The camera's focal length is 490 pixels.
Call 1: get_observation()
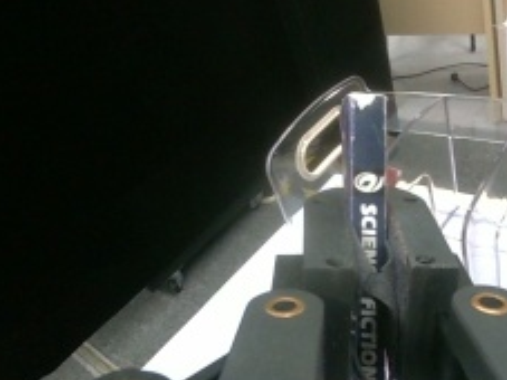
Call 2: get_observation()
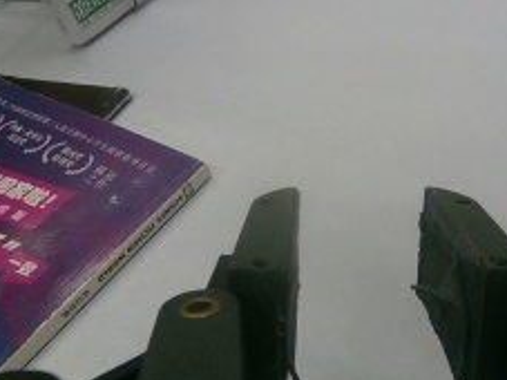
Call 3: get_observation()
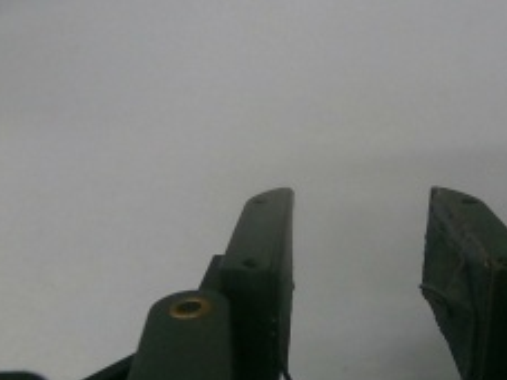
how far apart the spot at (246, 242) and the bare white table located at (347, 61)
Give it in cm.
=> 14
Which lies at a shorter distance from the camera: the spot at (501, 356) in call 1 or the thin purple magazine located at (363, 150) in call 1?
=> spot at (501, 356) in call 1
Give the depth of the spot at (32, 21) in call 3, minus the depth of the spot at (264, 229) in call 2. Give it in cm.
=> 24
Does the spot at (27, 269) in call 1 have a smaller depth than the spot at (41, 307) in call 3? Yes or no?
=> No
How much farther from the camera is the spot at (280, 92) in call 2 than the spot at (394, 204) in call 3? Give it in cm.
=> 10
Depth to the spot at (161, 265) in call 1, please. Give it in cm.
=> 143
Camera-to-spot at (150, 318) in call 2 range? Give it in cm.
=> 17
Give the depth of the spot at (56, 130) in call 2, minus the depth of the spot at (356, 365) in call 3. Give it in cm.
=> 12
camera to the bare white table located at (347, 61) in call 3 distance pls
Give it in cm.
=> 20
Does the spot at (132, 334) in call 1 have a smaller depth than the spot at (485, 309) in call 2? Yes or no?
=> No
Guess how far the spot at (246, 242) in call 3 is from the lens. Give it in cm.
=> 8
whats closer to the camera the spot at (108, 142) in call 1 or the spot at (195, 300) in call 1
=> spot at (108, 142) in call 1
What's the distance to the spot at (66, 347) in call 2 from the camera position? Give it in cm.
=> 18
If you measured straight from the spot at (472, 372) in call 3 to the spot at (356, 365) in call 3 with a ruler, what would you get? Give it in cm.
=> 5
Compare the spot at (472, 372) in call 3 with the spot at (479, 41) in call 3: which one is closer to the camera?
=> spot at (472, 372) in call 3
